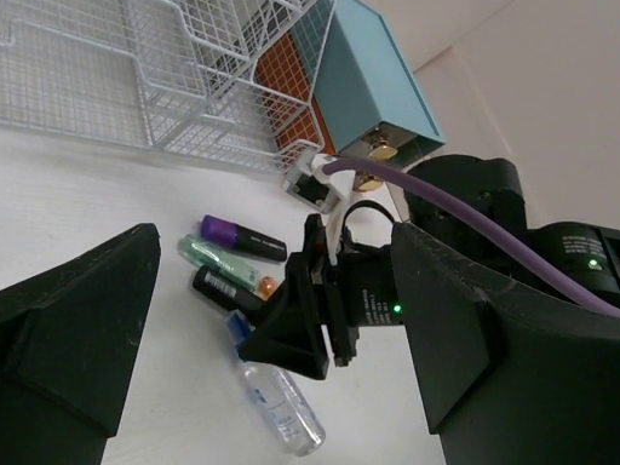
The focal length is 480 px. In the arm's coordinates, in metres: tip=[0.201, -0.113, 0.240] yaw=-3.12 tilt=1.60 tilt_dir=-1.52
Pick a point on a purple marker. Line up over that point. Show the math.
Purple marker: pixel (227, 234)
Where the gripper would land: (13, 406)
Offset right in the image ≈ 0.129 m
Offset up in the image ≈ 0.177 m
Image right, in the arm's axes = (cos(yaw), sin(yaw)) = (cos(-3.12), sin(-3.12)) = (-1.000, -0.022)
Image up, in the arm's axes = (-sin(yaw), cos(yaw)) = (0.022, -1.000)
Move = offset right * image right + offset up * image up = 0.129 * (-1.000, -0.022) + 0.177 * (0.022, -1.000) = (-0.125, -0.180) m
New position = tip + move = (0.201, -0.113) + (-0.125, -0.180) = (0.076, -0.293) m
Length of the move = sqrt((-0.125)^2 + (-0.180)^2) = 0.219 m
Lined up already (within 0.02 m)? 0.219 >= 0.02, so no
